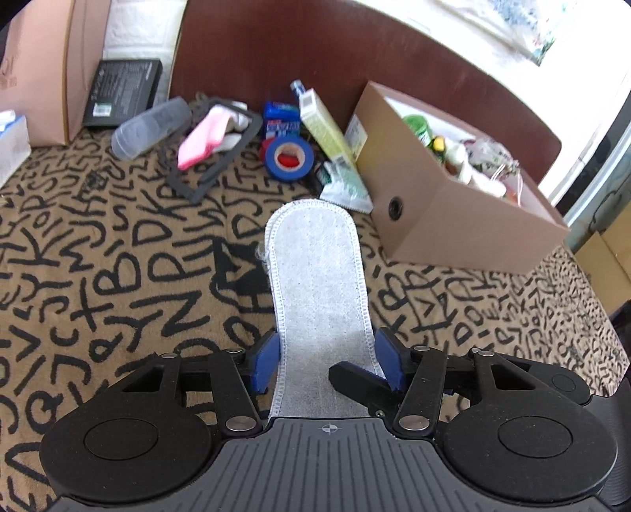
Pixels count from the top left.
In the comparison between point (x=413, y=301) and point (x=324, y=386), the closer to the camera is point (x=324, y=386).
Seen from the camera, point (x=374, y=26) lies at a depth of 323 millimeters.
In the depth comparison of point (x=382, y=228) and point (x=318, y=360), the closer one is point (x=318, y=360).
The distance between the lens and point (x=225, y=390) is 73 millimeters.
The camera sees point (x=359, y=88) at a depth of 400 millimeters.
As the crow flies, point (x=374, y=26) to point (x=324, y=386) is 459 millimeters.
